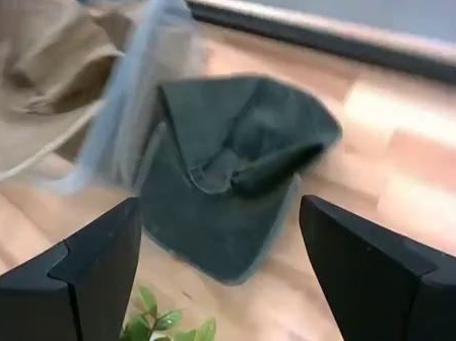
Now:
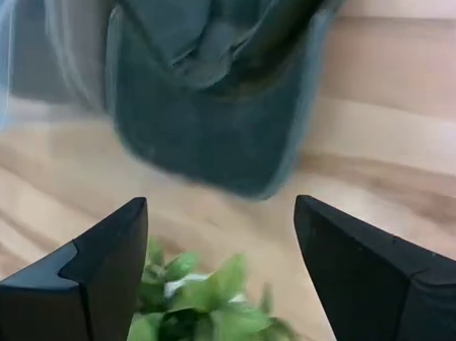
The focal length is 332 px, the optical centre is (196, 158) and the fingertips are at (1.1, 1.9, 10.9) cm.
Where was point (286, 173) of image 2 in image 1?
[256, 269]
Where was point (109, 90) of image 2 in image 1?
[141, 174]
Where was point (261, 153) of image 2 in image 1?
[238, 251]
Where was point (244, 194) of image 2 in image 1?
[217, 278]
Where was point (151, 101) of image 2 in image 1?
[167, 190]
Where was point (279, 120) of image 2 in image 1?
[259, 231]
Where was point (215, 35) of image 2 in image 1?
[224, 159]
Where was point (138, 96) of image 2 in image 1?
[158, 183]
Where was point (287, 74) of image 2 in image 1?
[269, 203]
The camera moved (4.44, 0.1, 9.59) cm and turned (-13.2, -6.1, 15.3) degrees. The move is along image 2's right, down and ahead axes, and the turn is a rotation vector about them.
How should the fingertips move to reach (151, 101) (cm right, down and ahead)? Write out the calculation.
In image 1: (167, 190)
Lens distortion: small
Without the rotation = (167, 190) rotated by (13.2, 6.1, -15.3) degrees = (201, 116)
Parallax in x = 201 - 151 = 50 px
Pixels from centre = 201 - 196 = 5 px
Depth = (focal length × move right - pixels from centre × move ahead) / parallax = (332 × 4.44 - 5 × 9.59) / 50 = (1474.08 - 47.95) / 50 = 1426.13 / 50 = 28.5 cm
Right of the camera = (x - centre x) × depth / focal length = (151 - 196) × 28.5 / 332 = -3.9 cm
Down from the camera = (y - centre y) × depth / focal length = (101 - 158) × 28.5 / 332 = -4.9 cm
From the fingertips = (right, down, depth) - fingertips = (-3.9, -4.9, 28.5) - (1.1, 1.9, 10.9) = (-5.0, -6.8, 17.6) cm
Between the fingers? no
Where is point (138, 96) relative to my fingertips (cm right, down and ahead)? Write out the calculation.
In image 1: (158, 183)
Lens distortion: small
Without the rotation = (158, 183) rotated by (13.2, 6.1, -15.3) degrees = (191, 111)
Parallax in x = 191 - 138 = 53 px
Pixels from centre = 191 - 196 = -5 px
Depth = (focal length × move right - pixels from centre × move ahead) / parallax = (332 × 4.44 - (-5) × 9.59) / 53 = (1474.08 - (-47.95)) / 53 = 1522.03 / 53 = 28.7 cm
Right of the camera = (x - centre x) × depth / focal length = (138 - 196) × 28.7 / 332 = -5.0 cm
Down from the camera = (y - centre y) × depth / focal length = (96 - 158) × 28.7 / 332 = -5.4 cm
From the fingertips = (right, down, depth) - fingertips = (-5.0, -5.4, 28.7) - (1.1, 1.9, 10.9) = (-6.1, -7.3, 17.8) cm
Between the fingers? no
